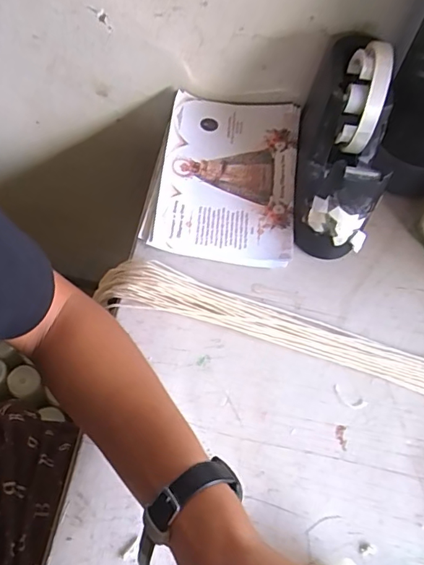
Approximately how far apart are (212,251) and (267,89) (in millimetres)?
232

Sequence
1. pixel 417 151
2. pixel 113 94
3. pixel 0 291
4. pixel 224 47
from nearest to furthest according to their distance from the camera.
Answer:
1. pixel 0 291
2. pixel 417 151
3. pixel 224 47
4. pixel 113 94

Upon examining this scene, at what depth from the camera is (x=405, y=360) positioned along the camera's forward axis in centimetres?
44.5

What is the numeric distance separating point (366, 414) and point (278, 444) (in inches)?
3.20

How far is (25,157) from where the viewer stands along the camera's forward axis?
72.6 centimetres

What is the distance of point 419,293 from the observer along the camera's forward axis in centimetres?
48.7

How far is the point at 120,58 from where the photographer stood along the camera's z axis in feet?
1.893

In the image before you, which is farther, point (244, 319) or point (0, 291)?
point (244, 319)

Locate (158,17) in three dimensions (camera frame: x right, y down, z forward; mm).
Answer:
(-61, -279, 539)

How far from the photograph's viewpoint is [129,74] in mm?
591

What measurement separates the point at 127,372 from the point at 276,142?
1.146 feet

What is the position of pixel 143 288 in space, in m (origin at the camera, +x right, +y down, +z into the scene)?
(-0.066, 0.007, 0.444)

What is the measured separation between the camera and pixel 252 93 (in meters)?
0.600

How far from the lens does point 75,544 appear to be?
332mm

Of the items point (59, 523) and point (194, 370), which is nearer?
point (59, 523)

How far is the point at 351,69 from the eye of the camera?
0.490m

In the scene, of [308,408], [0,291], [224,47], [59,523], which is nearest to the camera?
[0,291]

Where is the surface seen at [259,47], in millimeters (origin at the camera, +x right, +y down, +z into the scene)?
(46, -249, 556)

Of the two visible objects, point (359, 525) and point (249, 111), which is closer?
point (359, 525)

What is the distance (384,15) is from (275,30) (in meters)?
0.103

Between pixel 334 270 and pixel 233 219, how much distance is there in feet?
0.365

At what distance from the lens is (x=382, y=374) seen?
43.5cm

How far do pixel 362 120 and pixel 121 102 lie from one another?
31.1 centimetres
